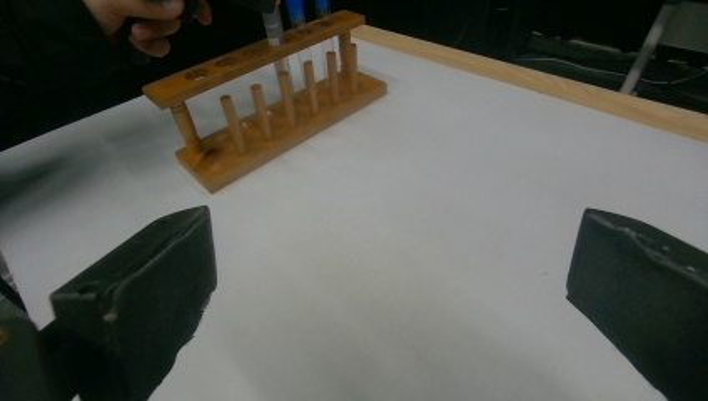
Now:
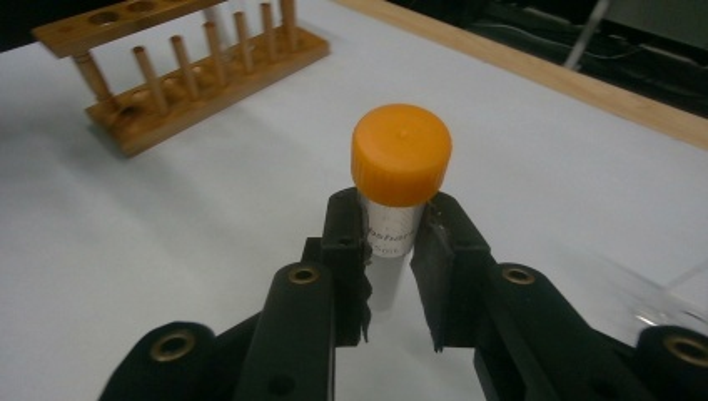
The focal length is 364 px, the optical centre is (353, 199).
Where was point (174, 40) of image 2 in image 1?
[253, 88]
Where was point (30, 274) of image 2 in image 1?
hidden
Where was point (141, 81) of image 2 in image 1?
[224, 124]
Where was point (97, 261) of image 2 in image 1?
hidden
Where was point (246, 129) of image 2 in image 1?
[313, 165]
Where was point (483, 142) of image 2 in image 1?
[547, 170]
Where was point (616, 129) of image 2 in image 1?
[694, 152]
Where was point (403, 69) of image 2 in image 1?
[458, 104]
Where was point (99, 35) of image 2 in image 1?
[193, 88]
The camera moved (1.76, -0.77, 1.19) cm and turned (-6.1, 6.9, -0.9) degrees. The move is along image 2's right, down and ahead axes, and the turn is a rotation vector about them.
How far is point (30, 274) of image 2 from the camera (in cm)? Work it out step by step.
Same point in image 1: hidden, so can't triangulate
Estimated depth ≈ 22.9 cm
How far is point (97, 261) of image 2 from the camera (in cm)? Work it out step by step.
Same point in image 1: hidden, so can't triangulate
Estimated depth ≈ 23.7 cm
